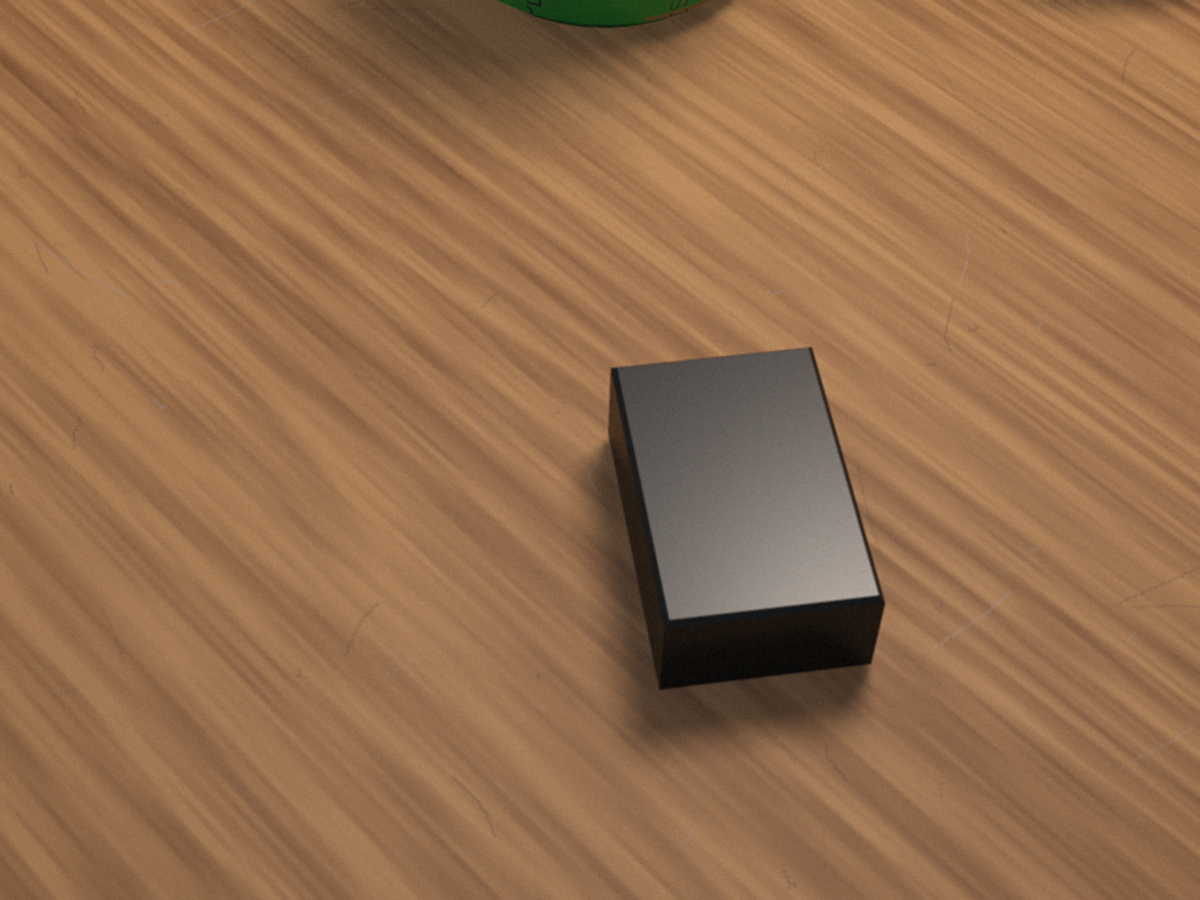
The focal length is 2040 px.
measured depth of the block located at [741, 519]: 35.9 cm.
camera range to pixel [745, 522]: 35.9 cm.
Distance (pixel [825, 656], the block located at [741, 519]): 2.9 cm.
closer one (pixel [378, 301], pixel [748, 543]): Pixel [748, 543].
pixel [825, 656] distance from viewpoint: 36.1 cm.
